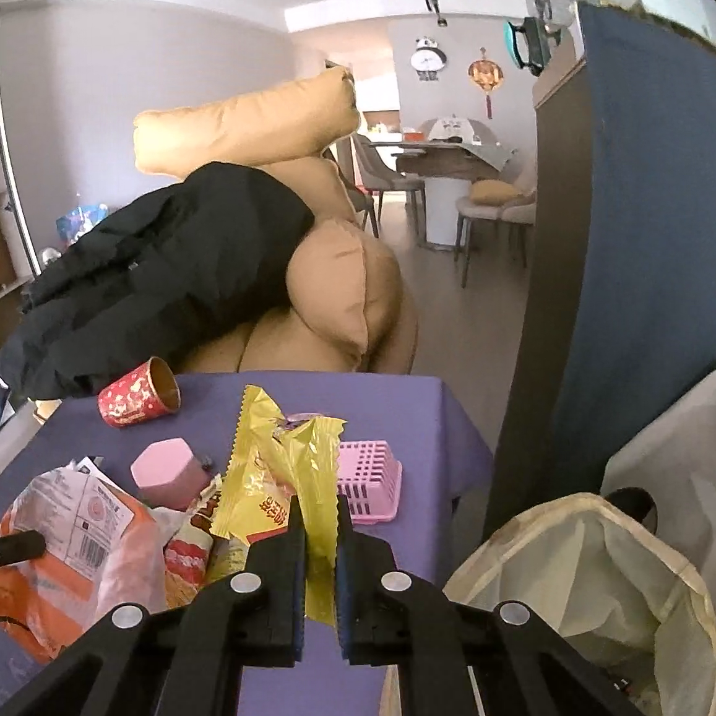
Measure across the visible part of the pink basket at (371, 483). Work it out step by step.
True size ~ 6.2 cm
Edge pixels: (370, 441), (370, 525)
Apparent size = 525 - 441 = 84 px
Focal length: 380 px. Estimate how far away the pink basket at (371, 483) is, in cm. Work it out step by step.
Depth = focal length * true size / apparent size = 380 * 6.2 / 84 = 28.0 cm
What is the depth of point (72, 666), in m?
0.043
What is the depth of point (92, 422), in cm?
44.4
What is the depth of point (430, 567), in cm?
23.5
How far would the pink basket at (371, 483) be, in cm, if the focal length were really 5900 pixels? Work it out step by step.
Depth = focal length * true size / apparent size = 5900 * 6.2 / 84 = 435.5 cm
